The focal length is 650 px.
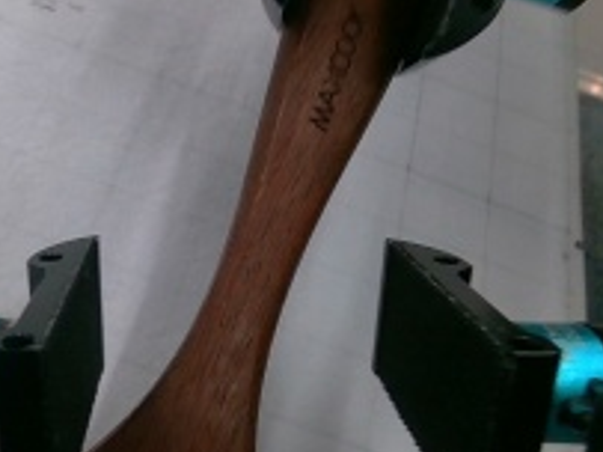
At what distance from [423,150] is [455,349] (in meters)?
0.117

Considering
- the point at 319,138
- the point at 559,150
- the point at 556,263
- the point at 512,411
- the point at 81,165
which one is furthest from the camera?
the point at 559,150

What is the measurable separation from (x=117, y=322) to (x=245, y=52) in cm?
9.3

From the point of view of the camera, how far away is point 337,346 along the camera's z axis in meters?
0.150

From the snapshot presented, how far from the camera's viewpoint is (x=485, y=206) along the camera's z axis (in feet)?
0.617

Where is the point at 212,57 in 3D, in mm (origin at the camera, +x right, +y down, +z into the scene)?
(-26, -48, 184)

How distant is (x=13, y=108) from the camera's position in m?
0.153

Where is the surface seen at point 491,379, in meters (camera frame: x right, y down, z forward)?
(0.020, 0.017, 0.074)

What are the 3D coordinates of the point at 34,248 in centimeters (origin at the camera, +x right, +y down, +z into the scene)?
(-5.9, 0.5, 13.6)

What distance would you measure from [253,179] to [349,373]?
6.7cm

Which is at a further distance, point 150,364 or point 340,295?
point 340,295

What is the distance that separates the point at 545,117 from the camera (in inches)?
8.52

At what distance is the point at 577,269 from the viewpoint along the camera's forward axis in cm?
18.7

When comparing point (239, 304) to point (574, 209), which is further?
point (574, 209)

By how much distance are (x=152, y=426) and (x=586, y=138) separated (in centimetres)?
28.5

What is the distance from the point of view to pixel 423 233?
17.6cm

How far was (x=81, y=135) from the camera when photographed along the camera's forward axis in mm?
156

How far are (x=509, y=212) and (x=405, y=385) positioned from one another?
10.7 cm

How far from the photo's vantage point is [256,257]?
8.9cm

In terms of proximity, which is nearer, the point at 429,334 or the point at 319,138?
the point at 429,334

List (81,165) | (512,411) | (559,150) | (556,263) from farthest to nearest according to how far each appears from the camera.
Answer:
(559,150) → (556,263) → (81,165) → (512,411)

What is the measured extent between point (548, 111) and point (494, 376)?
164 mm

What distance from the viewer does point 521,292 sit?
0.578ft
